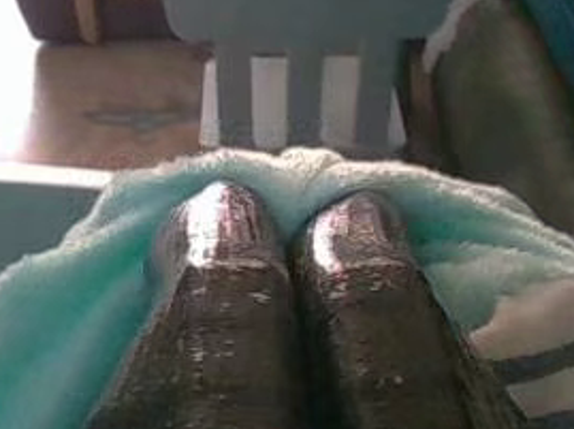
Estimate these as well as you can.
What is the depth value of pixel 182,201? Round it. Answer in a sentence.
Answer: The estimated depth of pixel 182,201 from the camera is 4 in.
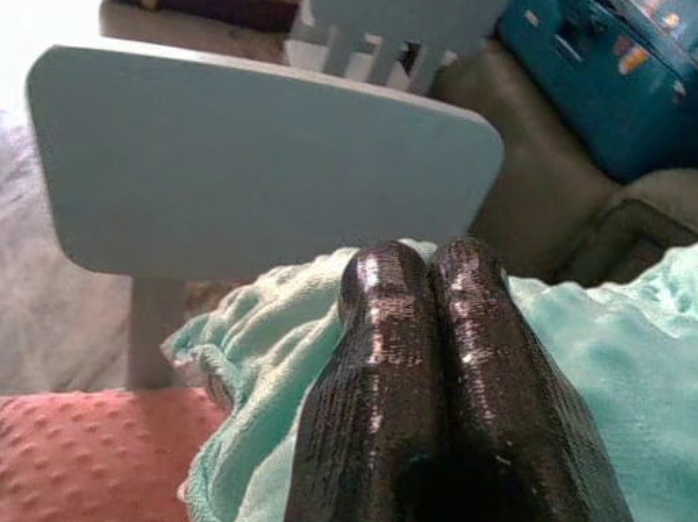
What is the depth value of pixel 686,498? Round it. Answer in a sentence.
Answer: The estimated depth of pixel 686,498 from the camera is 3 in.
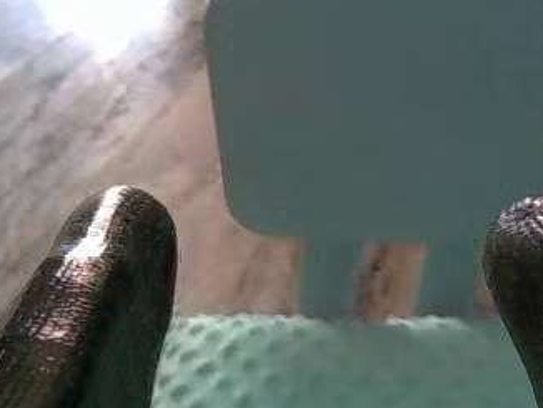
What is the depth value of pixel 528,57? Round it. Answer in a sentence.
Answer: The estimated depth of pixel 528,57 from the camera is 16 in.
